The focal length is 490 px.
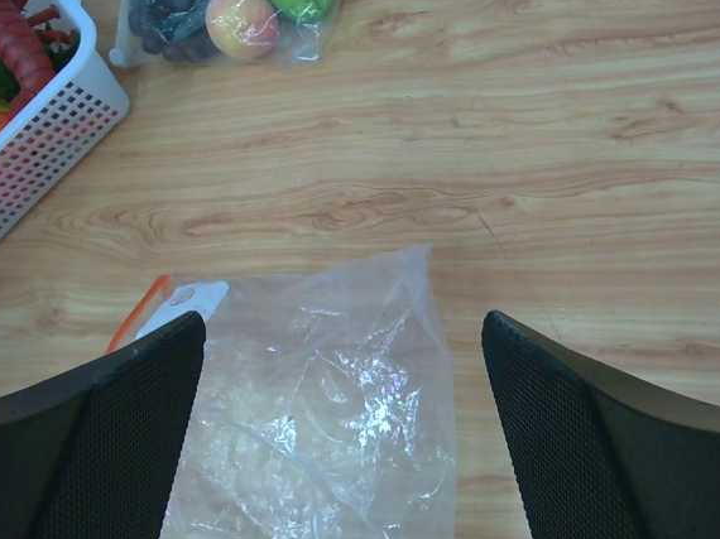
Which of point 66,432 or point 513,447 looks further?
point 513,447

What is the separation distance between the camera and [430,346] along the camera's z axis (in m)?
0.375

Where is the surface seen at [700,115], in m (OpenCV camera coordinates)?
(0.253, -0.115, 0.364)

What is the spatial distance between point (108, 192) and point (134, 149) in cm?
5.1

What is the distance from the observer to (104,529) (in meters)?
0.088

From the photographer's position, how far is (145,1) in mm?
445

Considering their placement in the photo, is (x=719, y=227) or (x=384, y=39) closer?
(x=719, y=227)

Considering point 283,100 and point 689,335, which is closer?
point 689,335

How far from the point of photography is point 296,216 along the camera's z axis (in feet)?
1.402

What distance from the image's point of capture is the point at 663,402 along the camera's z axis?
0.079 m

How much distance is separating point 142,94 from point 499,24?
362mm

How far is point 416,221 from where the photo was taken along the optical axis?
39.9cm

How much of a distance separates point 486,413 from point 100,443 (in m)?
0.311

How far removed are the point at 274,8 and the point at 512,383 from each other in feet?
1.382

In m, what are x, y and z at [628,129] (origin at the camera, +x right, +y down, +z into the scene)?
(0.205, -0.107, 0.374)

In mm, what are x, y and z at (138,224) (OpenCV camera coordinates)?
(-215, -44, 467)

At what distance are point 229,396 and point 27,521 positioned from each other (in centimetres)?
35.0

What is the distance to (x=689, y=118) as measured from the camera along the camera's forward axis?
0.365m

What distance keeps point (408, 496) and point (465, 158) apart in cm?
26.4

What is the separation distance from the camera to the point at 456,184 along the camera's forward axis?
0.398 metres

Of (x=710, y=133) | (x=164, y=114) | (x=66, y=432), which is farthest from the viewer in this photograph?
(x=164, y=114)

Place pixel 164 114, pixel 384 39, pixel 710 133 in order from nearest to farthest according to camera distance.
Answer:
1. pixel 710 133
2. pixel 384 39
3. pixel 164 114

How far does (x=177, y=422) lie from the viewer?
123 mm
